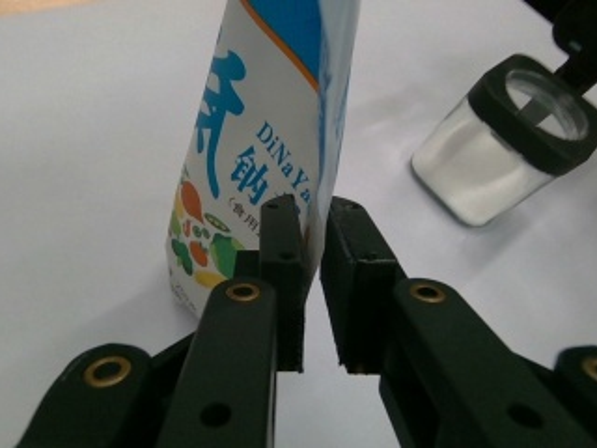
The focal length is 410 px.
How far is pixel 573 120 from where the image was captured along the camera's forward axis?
26.1 cm

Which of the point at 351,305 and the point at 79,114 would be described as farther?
the point at 79,114

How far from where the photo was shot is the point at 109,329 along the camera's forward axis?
0.585 ft

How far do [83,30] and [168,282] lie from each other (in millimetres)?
196

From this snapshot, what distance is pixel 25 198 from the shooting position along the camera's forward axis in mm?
195

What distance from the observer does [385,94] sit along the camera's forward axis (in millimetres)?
342

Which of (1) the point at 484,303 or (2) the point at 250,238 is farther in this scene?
(1) the point at 484,303

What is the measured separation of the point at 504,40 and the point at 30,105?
0.476 m

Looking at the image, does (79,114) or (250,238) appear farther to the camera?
(79,114)

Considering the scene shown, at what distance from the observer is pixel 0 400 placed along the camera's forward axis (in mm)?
151

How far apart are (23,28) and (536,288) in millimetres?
383

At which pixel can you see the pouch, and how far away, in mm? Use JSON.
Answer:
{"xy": [265, 140], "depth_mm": 99}

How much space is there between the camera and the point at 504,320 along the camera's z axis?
0.261 metres

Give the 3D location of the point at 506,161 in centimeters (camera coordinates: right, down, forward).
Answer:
(12.1, -3.7, 24.5)

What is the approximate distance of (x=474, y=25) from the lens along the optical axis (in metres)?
0.465

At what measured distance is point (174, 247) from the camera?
6.44 inches

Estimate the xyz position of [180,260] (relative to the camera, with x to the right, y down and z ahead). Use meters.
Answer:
(-0.049, 0.015, 0.163)

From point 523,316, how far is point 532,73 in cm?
15.4
